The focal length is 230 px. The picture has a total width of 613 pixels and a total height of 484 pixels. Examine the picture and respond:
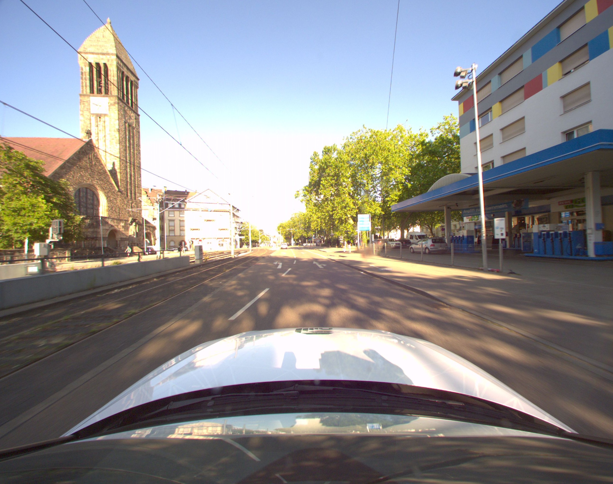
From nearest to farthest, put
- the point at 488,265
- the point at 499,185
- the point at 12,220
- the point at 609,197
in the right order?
the point at 488,265, the point at 499,185, the point at 609,197, the point at 12,220

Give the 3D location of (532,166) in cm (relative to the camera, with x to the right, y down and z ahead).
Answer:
(993, -330, 1025)

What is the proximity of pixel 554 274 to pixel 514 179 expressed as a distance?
24.3 feet

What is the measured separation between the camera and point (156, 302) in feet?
19.1

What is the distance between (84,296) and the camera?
6.66 m

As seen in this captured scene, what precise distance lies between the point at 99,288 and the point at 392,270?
1093cm

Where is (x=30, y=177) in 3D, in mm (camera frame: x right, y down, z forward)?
(-31968, -7096, 26144)

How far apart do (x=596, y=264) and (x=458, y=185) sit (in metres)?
7.20

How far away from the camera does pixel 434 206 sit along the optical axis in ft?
75.0

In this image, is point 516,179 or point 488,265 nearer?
point 488,265

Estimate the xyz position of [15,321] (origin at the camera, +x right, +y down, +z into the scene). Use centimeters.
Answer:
(-588, 159, 457)

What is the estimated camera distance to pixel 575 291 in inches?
216

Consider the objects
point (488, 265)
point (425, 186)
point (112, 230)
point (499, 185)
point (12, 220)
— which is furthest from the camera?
point (112, 230)

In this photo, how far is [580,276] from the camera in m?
7.12

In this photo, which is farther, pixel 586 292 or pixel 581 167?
pixel 581 167

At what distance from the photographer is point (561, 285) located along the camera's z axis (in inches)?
237

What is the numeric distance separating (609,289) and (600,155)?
7474mm

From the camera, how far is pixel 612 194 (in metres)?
15.5

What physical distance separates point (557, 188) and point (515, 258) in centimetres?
941

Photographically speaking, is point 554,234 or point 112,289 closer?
point 112,289

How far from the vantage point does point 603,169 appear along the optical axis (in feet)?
36.5

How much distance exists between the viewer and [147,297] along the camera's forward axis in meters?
6.49

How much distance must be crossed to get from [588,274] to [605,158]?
610cm
